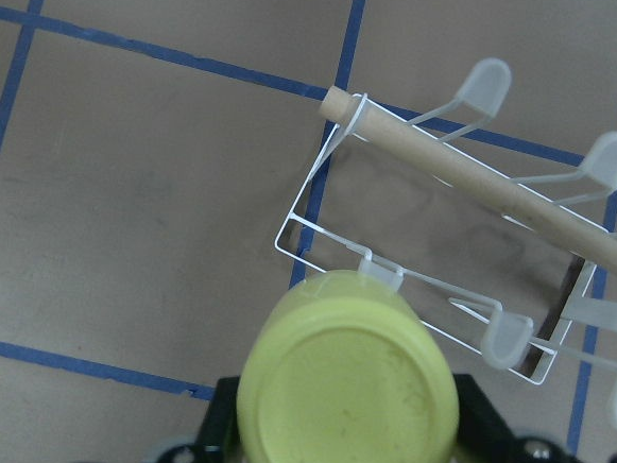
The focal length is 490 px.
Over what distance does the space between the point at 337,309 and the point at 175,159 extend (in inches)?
10.45

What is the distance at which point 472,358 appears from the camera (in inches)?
14.99

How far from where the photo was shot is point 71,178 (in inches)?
14.18

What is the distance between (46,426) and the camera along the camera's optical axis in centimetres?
35.3

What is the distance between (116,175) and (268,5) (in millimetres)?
174

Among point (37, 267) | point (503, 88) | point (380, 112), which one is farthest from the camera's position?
point (37, 267)

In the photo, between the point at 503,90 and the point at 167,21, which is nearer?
the point at 503,90

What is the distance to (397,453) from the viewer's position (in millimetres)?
140

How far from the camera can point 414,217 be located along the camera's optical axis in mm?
380

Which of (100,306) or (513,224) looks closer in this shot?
(100,306)

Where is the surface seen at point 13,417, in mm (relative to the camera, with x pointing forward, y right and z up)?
(352, -210, -133)

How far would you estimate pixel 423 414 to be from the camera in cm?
13.7

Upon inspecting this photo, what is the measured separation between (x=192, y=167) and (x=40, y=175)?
0.359ft

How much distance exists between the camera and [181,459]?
108 mm

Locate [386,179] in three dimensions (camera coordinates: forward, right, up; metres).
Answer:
(0.379, 0.060, 0.040)

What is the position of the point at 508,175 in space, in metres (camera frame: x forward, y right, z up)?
(0.388, 0.157, 0.044)

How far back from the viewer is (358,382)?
0.138 metres

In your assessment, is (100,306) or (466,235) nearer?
(100,306)

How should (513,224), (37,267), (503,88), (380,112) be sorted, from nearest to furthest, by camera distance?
(380,112) → (503,88) → (37,267) → (513,224)

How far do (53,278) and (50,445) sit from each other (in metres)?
0.119

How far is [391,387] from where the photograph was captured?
13.8 centimetres

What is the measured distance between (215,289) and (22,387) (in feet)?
0.498

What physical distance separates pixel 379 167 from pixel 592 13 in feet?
0.726
